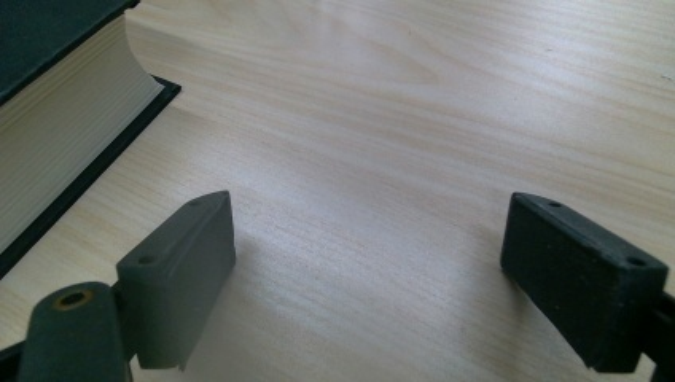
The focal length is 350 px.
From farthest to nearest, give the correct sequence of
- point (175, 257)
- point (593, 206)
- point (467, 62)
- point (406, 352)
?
point (467, 62), point (593, 206), point (406, 352), point (175, 257)

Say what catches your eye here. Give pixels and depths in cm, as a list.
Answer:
- thick black book (54, 136): 10.3 cm

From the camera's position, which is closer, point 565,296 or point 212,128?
point 565,296

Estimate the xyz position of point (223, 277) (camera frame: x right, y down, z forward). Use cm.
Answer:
(-3.1, 2.4, 9.5)

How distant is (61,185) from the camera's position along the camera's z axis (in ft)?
0.362

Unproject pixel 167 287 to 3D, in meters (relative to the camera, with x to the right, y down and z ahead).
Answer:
(-0.029, 0.016, 0.058)

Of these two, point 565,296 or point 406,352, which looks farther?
point 406,352

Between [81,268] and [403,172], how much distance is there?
0.104 meters

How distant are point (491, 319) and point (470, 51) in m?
0.108

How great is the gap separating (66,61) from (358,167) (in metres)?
0.092

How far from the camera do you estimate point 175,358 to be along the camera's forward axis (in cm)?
6.3

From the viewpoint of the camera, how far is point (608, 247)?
6.3 centimetres

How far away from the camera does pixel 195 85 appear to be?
0.138 meters

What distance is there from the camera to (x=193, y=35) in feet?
0.498

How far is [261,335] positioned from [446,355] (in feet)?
0.162

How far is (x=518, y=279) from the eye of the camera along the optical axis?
3.61 inches

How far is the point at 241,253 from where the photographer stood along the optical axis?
0.342 feet

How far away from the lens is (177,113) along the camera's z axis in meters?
0.131
